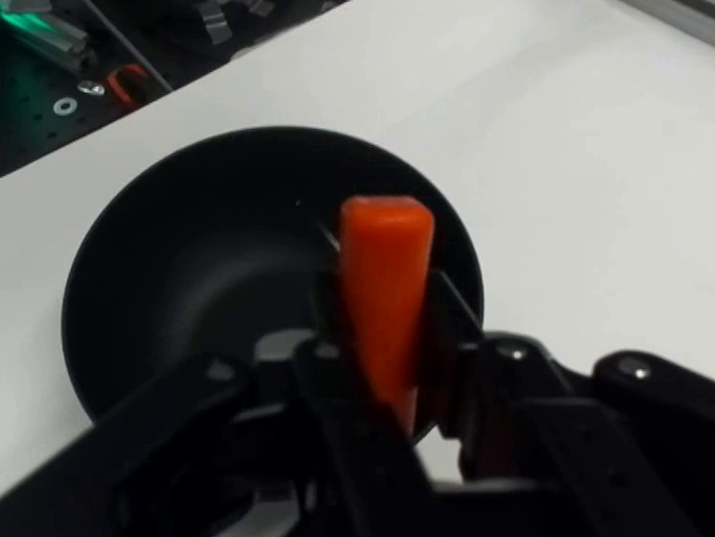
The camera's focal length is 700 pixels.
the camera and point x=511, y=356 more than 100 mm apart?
Yes

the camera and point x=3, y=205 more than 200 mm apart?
Yes

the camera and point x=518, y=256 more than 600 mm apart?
No

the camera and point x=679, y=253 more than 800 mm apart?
No

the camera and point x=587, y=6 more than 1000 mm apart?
No

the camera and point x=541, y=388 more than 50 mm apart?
Yes

